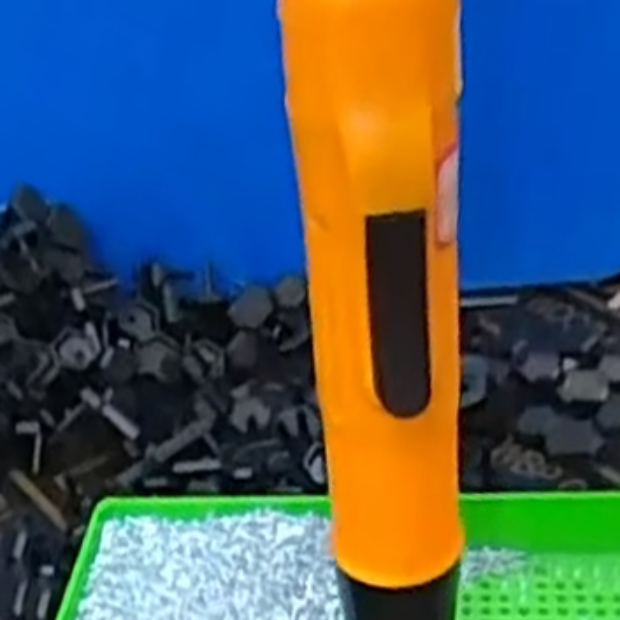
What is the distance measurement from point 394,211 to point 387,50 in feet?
0.10

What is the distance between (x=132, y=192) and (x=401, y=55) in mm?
410

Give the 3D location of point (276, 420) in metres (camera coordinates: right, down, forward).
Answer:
(-0.015, 0.051, 0.615)

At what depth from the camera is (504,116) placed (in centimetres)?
73.2

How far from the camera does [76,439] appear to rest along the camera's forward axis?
0.64m

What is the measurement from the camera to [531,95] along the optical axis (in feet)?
2.33

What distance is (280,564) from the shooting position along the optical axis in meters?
0.51

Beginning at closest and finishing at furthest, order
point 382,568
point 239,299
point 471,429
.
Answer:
point 382,568 → point 471,429 → point 239,299

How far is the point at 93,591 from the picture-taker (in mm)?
502

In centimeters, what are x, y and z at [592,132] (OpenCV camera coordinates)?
(16.0, -10.0, 77.0)

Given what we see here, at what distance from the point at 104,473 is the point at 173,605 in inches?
5.41

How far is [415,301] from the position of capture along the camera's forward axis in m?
0.28

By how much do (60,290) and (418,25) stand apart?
432mm

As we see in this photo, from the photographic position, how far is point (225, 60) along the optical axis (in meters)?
0.55

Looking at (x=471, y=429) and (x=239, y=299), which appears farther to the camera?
(x=239, y=299)

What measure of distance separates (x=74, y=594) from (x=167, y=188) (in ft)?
0.73

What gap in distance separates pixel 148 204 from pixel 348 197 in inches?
15.83

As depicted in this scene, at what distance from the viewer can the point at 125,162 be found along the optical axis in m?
0.64

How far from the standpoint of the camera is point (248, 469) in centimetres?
58.7

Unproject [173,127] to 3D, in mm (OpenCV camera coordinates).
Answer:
(-61, -81, 605)

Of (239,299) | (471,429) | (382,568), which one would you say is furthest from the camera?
(239,299)

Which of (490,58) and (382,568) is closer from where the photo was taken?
(382,568)
